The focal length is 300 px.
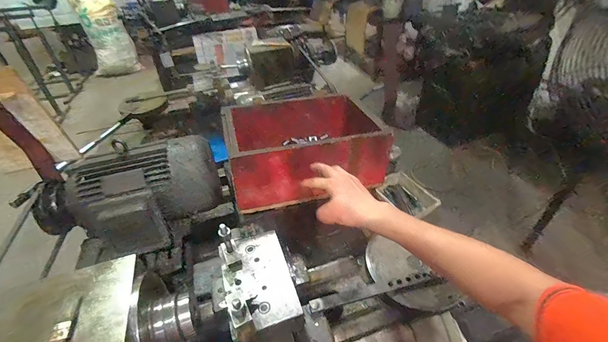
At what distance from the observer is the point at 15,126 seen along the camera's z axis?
740 mm

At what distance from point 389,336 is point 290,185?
362 millimetres

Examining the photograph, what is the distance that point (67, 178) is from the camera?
0.636 meters

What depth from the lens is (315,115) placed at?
82.7cm

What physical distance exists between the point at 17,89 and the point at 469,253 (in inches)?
37.31

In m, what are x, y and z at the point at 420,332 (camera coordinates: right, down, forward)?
(0.232, 0.321, 0.590)

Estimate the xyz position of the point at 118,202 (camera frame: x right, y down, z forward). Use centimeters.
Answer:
(-38.2, 6.4, 61.1)

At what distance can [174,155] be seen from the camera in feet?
2.235

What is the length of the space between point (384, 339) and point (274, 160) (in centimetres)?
41.3

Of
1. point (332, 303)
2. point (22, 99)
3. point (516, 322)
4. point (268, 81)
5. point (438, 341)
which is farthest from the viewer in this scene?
point (268, 81)

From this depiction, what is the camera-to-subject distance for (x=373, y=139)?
70.5 cm

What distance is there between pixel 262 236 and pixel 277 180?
0.392 feet

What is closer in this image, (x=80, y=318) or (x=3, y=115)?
(x=80, y=318)

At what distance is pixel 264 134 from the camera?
0.848 meters

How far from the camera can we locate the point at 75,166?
0.653m

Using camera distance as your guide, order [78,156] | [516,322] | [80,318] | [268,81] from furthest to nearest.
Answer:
[268,81] → [78,156] → [80,318] → [516,322]

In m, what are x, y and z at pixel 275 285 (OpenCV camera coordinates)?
(-0.049, 0.198, 0.513)

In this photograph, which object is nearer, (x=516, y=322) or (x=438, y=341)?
(x=516, y=322)

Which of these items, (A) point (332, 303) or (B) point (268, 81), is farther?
(B) point (268, 81)

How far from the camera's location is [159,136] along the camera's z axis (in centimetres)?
136.7

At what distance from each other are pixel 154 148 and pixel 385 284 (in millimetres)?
582

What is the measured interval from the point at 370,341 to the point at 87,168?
701 millimetres

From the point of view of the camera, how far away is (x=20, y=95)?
0.680 metres
